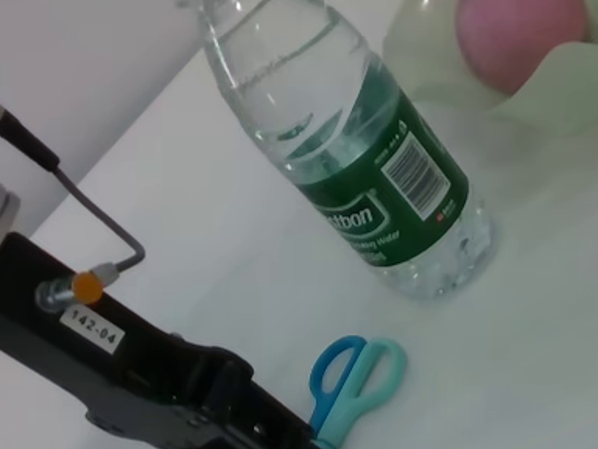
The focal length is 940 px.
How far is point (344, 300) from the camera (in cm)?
46.7
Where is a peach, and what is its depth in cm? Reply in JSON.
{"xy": [522, 28], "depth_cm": 43.5}
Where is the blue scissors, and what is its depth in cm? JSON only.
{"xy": [330, 410], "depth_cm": 40.8}
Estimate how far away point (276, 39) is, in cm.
34.6
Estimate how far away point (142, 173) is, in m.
0.730
